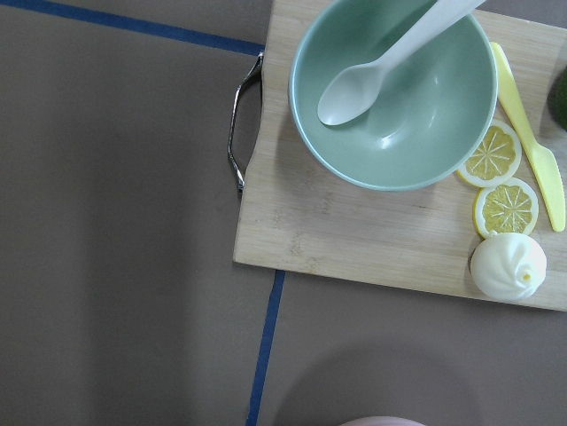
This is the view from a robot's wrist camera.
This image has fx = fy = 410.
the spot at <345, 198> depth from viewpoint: 14in.
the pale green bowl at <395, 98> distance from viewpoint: 13in.
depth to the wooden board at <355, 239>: 14in.
